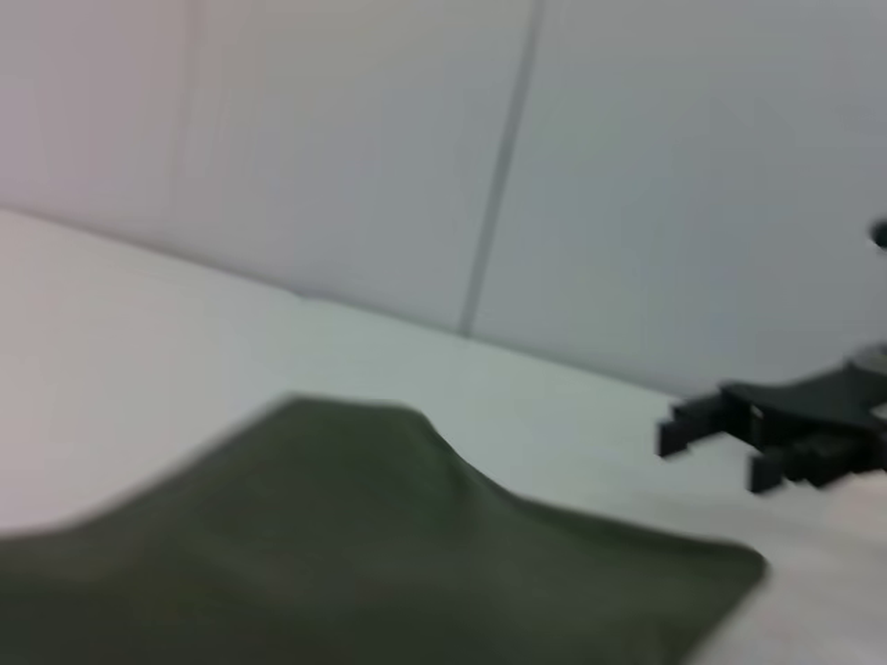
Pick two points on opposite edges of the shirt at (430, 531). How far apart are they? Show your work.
Actual size: about 31.8 cm
Edges: (47, 531), (659, 531)
Size in pixels = 659 - 47 = 612 px
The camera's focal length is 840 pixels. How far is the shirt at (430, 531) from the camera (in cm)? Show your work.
Depth = focal length * actual size / size in pixels = 840 * 31.8 / 612 = 43.6 cm
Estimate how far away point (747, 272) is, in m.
0.77
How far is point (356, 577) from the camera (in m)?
0.38
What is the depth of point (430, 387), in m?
0.69
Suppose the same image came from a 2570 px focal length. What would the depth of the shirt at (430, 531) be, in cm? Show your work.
Depth = focal length * actual size / size in pixels = 2570 * 31.8 / 612 = 133.5 cm
